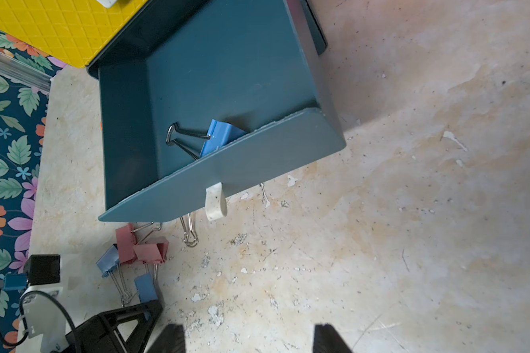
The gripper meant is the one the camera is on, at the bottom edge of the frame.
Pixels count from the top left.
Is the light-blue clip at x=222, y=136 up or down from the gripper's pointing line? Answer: Up
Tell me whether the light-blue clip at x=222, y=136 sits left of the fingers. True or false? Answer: True
